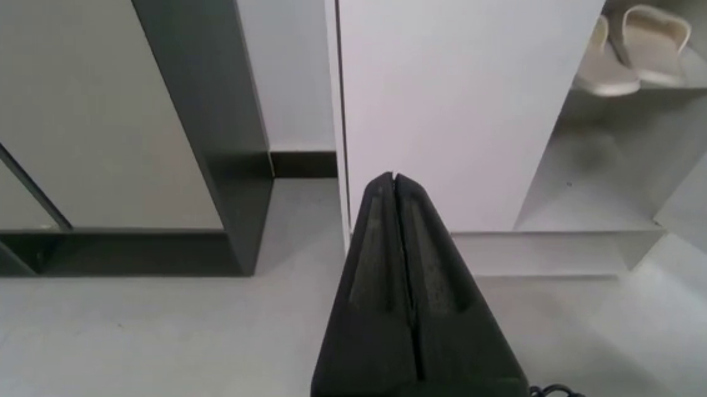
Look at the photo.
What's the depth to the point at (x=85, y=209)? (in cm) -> approximately 57.2 cm
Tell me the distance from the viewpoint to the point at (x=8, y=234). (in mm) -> approximately 633 mm
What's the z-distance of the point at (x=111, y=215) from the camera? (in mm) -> approximately 582 mm
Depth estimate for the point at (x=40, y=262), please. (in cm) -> approximately 69.1 cm
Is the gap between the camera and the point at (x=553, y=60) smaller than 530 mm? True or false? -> true
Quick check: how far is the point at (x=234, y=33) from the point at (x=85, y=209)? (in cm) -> approximately 33.1 cm
